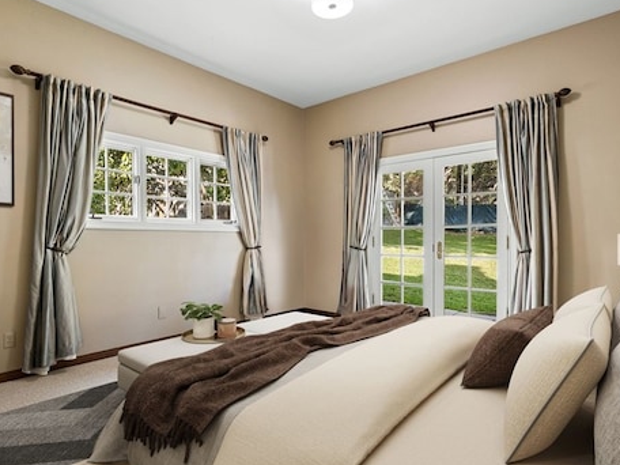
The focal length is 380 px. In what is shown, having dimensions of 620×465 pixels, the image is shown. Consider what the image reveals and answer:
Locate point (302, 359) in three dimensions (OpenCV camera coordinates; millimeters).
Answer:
(-37, 597, 1776)

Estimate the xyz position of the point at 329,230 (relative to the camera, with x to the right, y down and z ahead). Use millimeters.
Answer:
(259, -17, 5185)

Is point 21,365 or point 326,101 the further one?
point 326,101

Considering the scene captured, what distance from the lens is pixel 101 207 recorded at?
11.5 feet

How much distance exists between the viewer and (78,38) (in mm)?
3315

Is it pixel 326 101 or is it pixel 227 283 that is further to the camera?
pixel 326 101

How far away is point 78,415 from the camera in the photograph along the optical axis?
2285 mm

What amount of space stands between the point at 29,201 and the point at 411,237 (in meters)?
3.74

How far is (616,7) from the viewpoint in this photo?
328cm

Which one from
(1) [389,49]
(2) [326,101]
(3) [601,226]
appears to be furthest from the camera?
(2) [326,101]

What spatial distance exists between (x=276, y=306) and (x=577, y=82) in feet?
12.9

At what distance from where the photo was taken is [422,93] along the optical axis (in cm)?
442

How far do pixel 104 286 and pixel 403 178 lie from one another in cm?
339

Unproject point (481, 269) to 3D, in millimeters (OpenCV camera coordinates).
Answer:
(1771, 395, 4007)

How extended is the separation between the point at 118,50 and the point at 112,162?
102 cm

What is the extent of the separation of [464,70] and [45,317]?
177 inches

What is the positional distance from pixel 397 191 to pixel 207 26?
2.66 metres

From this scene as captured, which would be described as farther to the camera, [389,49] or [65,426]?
[389,49]

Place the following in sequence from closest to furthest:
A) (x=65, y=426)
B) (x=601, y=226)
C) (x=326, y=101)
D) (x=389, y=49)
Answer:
(x=65, y=426)
(x=601, y=226)
(x=389, y=49)
(x=326, y=101)

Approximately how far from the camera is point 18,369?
2911mm

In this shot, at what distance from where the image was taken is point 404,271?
4574 millimetres

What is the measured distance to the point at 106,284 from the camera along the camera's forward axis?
3.43m

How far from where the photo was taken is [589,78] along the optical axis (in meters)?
3.43
